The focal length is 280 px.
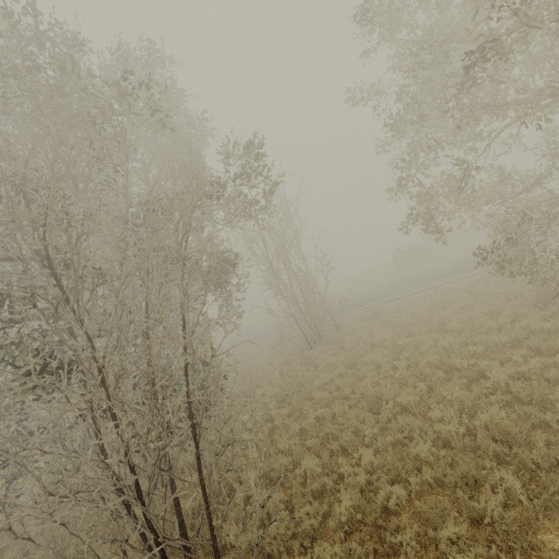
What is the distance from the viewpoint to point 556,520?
426cm

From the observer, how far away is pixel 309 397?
11.2m

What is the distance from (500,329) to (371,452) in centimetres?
702

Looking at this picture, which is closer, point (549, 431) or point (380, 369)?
point (549, 431)

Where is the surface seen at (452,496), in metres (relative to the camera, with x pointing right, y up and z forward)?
(3.18, -3.98, 5.13)

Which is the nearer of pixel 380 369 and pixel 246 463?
pixel 246 463

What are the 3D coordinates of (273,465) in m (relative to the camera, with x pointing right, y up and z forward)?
(-0.15, -5.03, 7.58)

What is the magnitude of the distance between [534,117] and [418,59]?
7.05 meters

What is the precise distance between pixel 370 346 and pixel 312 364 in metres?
3.10

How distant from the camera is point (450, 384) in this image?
813cm

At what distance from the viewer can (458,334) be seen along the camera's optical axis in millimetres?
11070

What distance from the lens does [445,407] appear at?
7.41m

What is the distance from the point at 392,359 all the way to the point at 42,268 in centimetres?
1127

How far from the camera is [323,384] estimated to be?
37.8 feet

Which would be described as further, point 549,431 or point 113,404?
point 549,431

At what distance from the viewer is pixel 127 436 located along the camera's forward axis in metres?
7.86

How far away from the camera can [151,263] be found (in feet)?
28.0

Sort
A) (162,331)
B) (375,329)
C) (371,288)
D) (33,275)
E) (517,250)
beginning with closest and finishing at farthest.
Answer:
(33,275) → (517,250) → (162,331) → (375,329) → (371,288)

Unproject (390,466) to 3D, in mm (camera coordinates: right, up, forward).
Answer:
(2377, -3998, 5965)

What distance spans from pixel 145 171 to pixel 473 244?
27514 millimetres

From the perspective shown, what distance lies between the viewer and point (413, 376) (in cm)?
912

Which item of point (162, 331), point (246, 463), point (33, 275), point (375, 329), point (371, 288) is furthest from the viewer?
point (371, 288)

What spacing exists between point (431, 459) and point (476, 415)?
1706 mm
